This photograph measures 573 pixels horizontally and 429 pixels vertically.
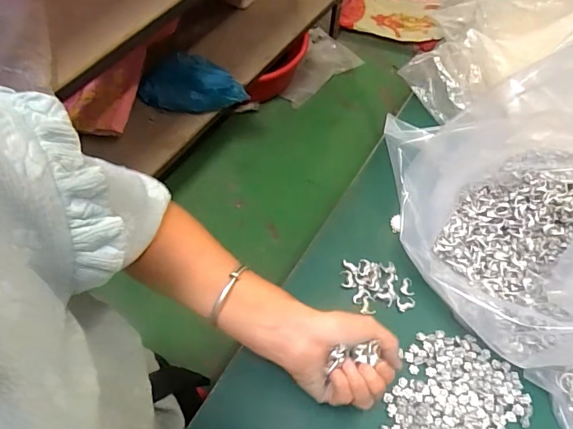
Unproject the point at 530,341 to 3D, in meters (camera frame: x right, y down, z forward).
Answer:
(0.241, 0.126, 0.429)

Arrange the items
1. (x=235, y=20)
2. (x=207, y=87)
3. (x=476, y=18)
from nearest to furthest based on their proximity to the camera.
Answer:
(x=476, y=18) < (x=207, y=87) < (x=235, y=20)

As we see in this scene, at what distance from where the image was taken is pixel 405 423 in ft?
1.33

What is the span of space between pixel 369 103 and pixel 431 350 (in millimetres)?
1218

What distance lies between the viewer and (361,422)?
408mm

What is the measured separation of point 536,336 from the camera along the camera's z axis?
0.43 m

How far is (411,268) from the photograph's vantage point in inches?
18.90

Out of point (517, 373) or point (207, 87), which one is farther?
point (207, 87)

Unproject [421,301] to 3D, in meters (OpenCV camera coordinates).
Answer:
(0.145, 0.093, 0.466)

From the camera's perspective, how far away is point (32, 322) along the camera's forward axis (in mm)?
231

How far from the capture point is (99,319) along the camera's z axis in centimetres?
41.4

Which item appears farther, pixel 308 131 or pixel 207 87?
pixel 308 131

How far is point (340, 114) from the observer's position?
5.009 feet

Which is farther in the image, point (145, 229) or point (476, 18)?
point (476, 18)

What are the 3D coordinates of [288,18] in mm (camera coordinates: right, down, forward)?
(8, -654, 1463)

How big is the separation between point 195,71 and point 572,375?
1064mm

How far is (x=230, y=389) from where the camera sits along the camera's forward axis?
41.5 centimetres

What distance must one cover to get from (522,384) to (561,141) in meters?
0.28

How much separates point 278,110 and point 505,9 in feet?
3.04

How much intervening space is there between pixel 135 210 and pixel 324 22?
1.48 metres

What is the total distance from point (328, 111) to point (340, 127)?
0.07 m

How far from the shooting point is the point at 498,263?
44.3 cm

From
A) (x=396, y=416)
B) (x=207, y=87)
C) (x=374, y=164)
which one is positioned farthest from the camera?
(x=207, y=87)
